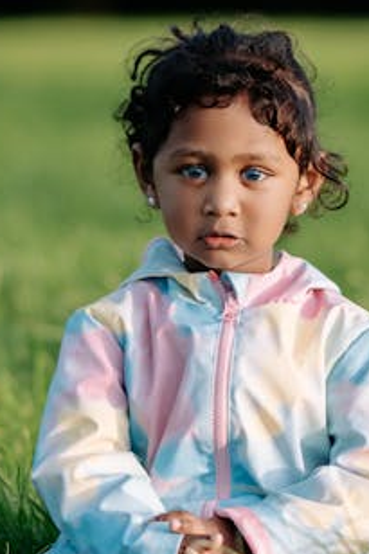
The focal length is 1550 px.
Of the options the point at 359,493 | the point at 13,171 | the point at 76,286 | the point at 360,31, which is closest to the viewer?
the point at 359,493

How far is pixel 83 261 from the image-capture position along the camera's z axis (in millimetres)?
5199

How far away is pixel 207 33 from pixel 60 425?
0.65 m

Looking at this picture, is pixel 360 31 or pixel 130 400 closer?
pixel 130 400

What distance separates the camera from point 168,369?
90.8 inches

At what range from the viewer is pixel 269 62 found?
93.0 inches

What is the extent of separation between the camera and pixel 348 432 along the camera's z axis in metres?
2.25

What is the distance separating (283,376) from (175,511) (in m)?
0.25

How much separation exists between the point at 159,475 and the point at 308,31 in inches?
874

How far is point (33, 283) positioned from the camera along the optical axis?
15.7 feet

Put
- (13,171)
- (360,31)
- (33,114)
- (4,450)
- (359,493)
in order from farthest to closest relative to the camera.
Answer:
1. (360,31)
2. (33,114)
3. (13,171)
4. (4,450)
5. (359,493)

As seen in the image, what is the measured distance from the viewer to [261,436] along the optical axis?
228 centimetres

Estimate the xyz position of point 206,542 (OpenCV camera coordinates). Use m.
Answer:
(0.03, 0.36, 2.16)

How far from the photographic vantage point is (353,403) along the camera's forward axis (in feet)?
7.43

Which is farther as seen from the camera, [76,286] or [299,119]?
[76,286]

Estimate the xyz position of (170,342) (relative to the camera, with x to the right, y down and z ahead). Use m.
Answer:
(-0.02, 0.10, 2.31)

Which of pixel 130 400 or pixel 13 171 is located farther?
pixel 13 171

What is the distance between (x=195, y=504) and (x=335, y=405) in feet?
0.82

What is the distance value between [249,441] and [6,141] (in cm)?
778

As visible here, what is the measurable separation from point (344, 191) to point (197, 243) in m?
0.33

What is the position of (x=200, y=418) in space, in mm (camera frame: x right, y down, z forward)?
(24, 205, 2283)

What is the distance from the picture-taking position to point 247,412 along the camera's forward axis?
2.27 m

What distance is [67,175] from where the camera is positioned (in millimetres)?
8142
